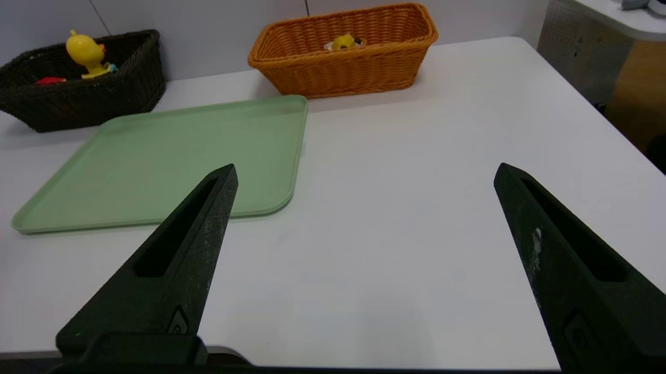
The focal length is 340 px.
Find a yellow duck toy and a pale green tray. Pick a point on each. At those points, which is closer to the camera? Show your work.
Yellow duck toy: at (86, 52), depth ≈ 60.7 cm
Pale green tray: at (156, 156), depth ≈ 50.8 cm
Comparison: 50.8 < 60.7
Closer: pale green tray
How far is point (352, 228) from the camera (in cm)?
35.6
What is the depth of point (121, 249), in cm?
38.3
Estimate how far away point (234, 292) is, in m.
0.321
